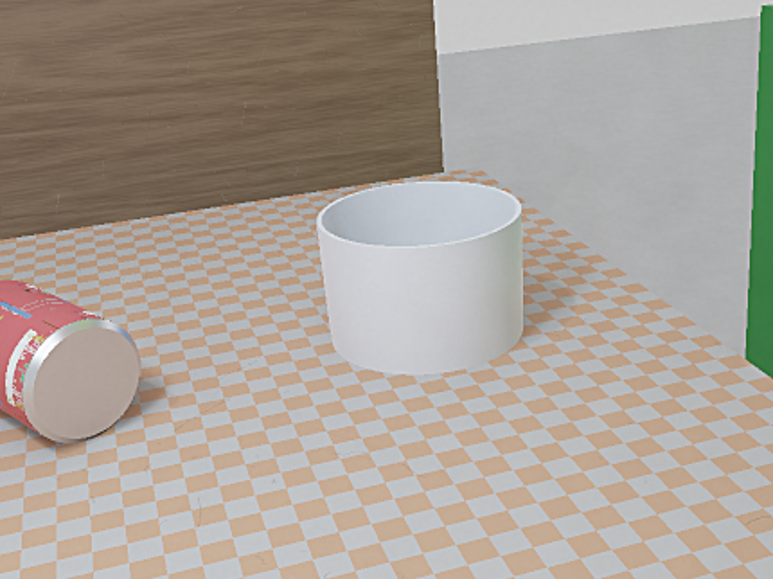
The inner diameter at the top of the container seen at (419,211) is 13 centimetres.
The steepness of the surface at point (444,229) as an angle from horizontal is 89 degrees.
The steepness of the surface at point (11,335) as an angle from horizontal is 37 degrees.
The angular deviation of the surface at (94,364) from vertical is 0 degrees.
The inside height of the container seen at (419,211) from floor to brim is 8 centimetres.
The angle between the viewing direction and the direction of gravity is 67 degrees.
